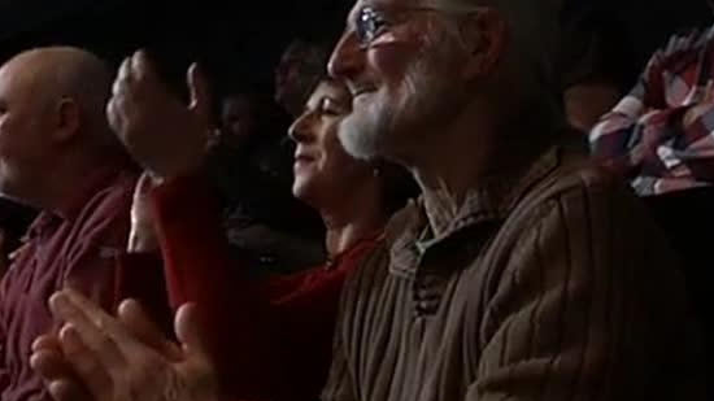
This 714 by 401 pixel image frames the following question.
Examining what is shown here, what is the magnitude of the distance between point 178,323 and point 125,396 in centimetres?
8

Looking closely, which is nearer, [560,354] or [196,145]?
[560,354]

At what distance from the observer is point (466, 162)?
1.29m

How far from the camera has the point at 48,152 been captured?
2145mm

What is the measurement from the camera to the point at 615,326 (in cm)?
109

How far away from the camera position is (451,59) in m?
1.29

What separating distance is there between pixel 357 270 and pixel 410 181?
48cm

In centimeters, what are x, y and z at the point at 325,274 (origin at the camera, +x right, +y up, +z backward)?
(-3, -8, -172)

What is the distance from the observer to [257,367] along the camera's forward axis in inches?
59.2

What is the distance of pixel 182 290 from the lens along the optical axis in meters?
1.44

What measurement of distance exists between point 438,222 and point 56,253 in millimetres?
877

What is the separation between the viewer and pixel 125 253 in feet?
5.41

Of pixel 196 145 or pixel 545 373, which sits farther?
pixel 196 145

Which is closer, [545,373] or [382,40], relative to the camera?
[545,373]

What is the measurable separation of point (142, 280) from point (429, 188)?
1.20 ft

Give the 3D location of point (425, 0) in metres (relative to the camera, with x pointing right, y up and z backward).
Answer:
(0.06, 0.16, -1.32)

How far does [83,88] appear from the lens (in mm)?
2194

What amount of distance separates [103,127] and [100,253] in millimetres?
273

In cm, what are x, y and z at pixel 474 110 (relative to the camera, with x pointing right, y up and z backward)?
(10, 7, -130)

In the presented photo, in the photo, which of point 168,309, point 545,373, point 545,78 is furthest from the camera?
point 168,309

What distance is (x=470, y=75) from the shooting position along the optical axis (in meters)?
1.29

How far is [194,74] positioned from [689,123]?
2.22 feet

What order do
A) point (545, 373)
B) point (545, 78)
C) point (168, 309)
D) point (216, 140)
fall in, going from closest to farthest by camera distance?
point (545, 373), point (545, 78), point (168, 309), point (216, 140)
